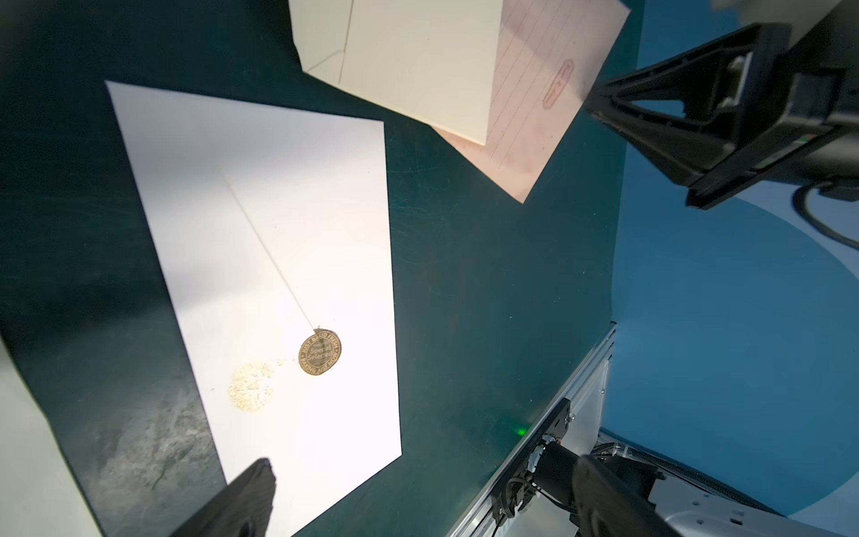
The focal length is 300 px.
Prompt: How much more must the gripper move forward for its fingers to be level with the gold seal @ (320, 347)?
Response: About 7.5 cm

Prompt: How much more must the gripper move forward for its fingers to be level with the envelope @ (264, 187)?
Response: About 7.6 cm

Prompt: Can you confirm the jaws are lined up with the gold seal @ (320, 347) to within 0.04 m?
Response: No

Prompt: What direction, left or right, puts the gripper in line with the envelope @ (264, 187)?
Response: Left

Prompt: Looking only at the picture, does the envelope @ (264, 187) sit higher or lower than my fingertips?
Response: Higher

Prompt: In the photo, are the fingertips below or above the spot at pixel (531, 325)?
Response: Below

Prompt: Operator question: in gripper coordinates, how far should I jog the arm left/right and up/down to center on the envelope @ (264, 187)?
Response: Left by 7.1 cm and up by 6.6 cm

